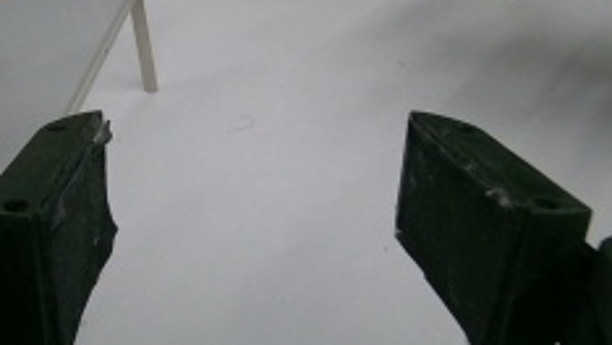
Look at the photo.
Operator: Less than 16 cm from the camera: is that where the spot at <485, 152> is? (Y/N)
Robot: Y
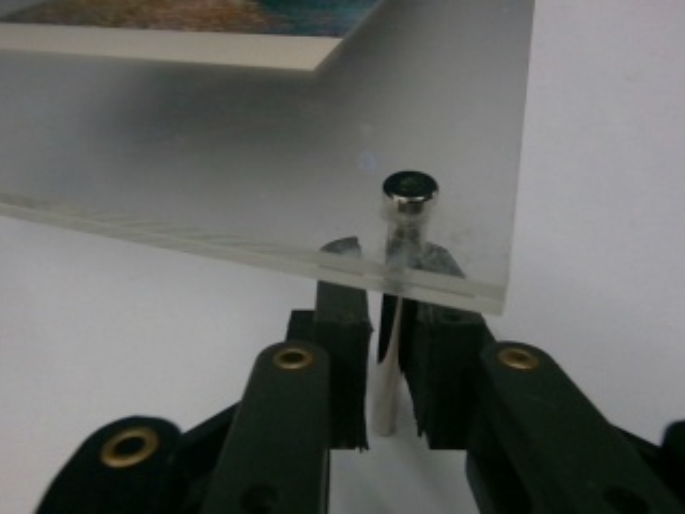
Operator: Less than 30 cm from the camera: is that where the spot at <270, 311> is? (Y/N)
Robot: Y
